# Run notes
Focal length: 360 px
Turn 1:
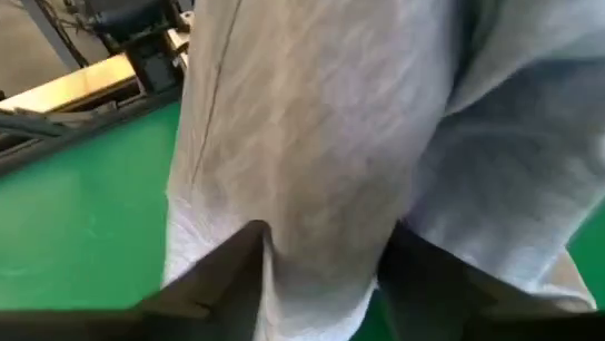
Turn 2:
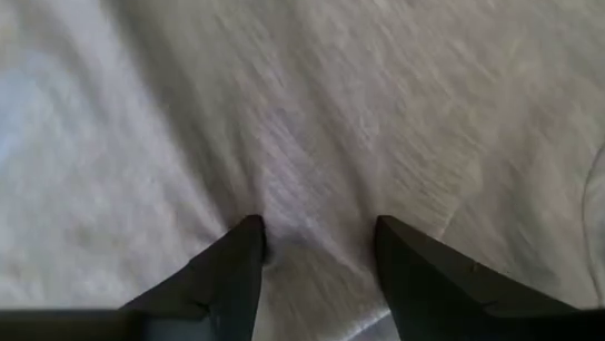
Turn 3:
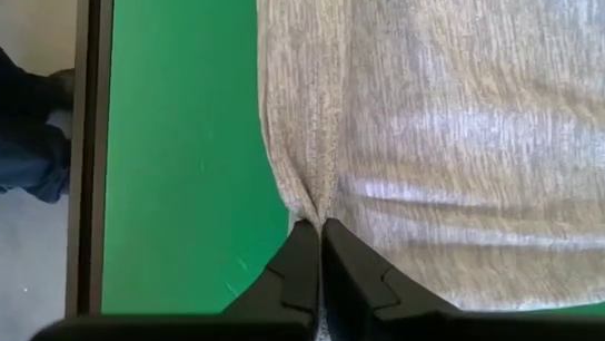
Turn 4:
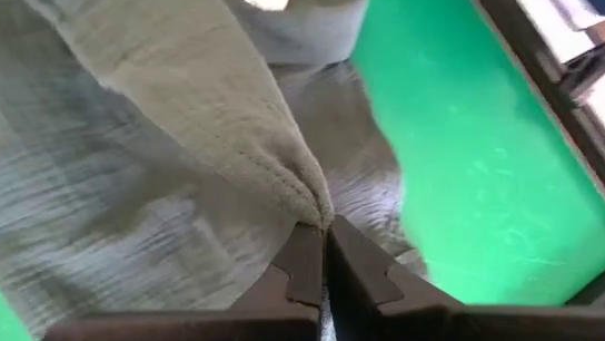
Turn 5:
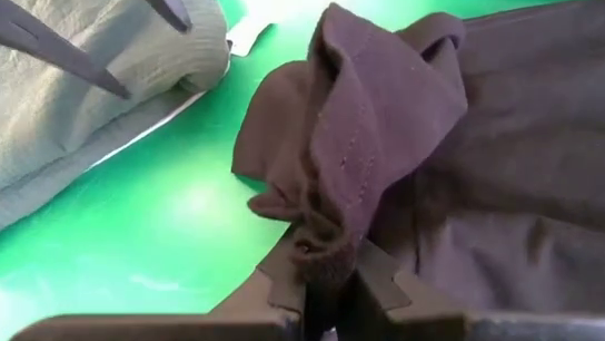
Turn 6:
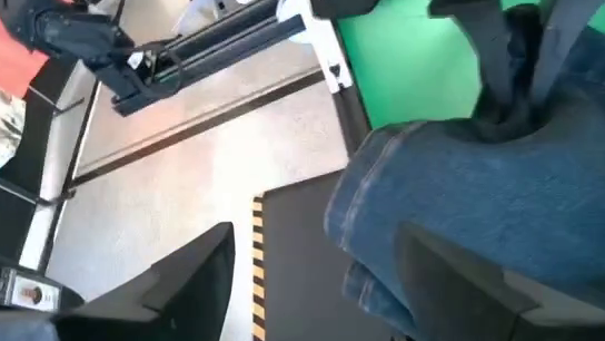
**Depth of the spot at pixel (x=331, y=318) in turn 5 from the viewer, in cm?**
approx. 8.3 centimetres

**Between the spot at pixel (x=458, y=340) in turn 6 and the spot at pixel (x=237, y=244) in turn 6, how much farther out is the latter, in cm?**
approx. 117.7 centimetres

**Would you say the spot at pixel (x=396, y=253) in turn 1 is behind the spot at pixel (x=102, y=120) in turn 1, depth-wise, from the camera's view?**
no

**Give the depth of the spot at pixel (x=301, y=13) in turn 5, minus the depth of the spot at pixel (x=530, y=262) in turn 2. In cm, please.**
22.2 centimetres

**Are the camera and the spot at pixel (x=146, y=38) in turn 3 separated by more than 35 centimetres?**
no

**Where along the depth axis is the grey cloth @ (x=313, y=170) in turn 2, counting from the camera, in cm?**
approx. 10.3 centimetres

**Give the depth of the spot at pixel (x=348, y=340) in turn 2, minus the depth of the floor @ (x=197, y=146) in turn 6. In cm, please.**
-151.2 centimetres

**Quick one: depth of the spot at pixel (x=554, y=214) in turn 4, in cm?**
approx. 33.3 centimetres

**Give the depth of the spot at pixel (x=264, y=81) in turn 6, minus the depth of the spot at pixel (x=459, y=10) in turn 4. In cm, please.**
132.2 centimetres

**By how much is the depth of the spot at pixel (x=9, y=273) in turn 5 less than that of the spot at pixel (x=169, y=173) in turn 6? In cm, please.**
134.8 centimetres

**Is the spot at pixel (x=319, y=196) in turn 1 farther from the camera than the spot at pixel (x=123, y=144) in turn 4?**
no

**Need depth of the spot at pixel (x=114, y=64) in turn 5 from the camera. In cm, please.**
approx. 24.8 centimetres

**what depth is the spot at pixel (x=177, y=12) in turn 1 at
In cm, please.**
approx. 40.1 centimetres

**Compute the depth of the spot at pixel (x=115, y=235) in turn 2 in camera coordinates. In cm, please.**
approx. 10.0 centimetres

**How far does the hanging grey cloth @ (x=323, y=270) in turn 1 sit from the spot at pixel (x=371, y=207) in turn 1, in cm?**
approx. 2.4 centimetres

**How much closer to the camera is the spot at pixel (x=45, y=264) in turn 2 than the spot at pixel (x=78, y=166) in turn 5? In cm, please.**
18.0 centimetres

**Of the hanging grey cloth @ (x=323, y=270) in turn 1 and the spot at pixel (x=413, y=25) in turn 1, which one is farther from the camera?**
the hanging grey cloth @ (x=323, y=270) in turn 1

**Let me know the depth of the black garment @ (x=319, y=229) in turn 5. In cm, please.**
approx. 8.4 centimetres

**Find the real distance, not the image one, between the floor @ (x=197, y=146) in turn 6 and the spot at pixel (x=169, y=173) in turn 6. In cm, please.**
approx. 17.4 centimetres

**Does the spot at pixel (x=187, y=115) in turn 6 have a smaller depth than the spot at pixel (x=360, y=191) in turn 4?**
no

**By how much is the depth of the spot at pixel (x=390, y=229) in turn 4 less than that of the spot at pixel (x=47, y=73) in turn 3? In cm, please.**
80.7 centimetres

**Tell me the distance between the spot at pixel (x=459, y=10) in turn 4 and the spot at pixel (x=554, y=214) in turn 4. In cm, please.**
approx. 20.7 centimetres

